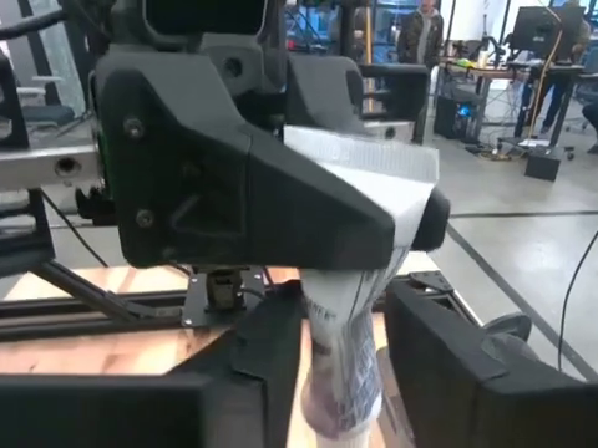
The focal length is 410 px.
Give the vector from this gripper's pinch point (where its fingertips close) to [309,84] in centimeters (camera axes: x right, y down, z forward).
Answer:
(-1.1, -6.3, 1.9)

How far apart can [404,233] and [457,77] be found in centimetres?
549.4

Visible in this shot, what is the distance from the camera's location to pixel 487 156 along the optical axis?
4.34 meters

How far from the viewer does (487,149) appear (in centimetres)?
436.4

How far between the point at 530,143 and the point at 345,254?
4.88m

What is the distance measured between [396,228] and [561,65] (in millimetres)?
4800

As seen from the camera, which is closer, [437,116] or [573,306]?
[573,306]

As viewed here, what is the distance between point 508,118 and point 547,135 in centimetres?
49.1

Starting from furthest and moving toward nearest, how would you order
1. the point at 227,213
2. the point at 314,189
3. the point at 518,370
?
the point at 227,213 > the point at 314,189 > the point at 518,370

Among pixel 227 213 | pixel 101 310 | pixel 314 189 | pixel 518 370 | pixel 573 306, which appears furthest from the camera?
pixel 573 306

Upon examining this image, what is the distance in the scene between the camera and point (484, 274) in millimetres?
2310

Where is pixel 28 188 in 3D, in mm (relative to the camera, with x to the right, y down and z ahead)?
(-73, -10, 111)

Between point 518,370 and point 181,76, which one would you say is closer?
point 518,370

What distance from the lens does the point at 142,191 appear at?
0.361ft

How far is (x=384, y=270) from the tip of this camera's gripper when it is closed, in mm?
27

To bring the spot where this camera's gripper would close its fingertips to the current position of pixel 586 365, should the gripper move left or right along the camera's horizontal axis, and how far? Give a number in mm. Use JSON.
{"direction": "right", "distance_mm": 1236}

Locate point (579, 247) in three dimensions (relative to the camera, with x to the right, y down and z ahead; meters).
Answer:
(1.887, 0.154, 2.622)

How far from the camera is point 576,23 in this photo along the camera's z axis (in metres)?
3.66

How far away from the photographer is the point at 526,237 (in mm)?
2738

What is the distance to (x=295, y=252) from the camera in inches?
3.57

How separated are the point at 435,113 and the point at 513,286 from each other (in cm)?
339.9

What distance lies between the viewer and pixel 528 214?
3.06m

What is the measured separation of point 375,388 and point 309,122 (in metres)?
0.08

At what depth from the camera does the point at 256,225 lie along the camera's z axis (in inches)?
3.75

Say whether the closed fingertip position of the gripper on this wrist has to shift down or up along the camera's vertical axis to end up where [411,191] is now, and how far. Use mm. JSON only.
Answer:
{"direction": "up", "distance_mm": 26}

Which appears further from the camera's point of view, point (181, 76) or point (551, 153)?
point (551, 153)

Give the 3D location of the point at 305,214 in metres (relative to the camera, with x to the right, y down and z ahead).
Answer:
(0.002, -0.002, 0.086)
